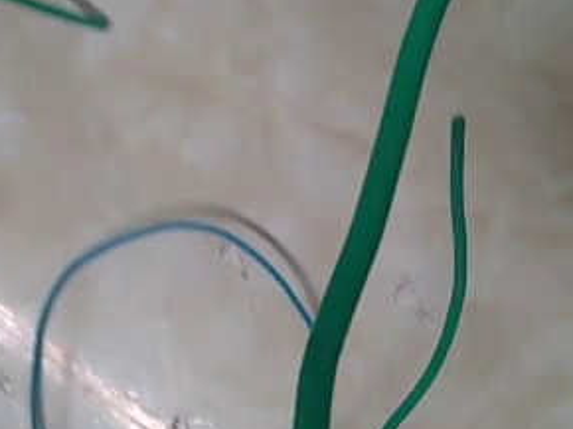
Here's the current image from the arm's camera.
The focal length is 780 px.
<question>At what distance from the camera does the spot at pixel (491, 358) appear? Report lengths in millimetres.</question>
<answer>~220 mm</answer>
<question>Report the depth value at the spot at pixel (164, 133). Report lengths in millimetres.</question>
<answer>~226 mm</answer>
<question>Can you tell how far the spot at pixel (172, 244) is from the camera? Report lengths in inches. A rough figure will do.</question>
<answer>~9 in</answer>
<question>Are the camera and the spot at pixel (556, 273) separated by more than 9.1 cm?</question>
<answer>yes</answer>
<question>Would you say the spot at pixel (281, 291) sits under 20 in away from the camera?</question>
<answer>yes</answer>
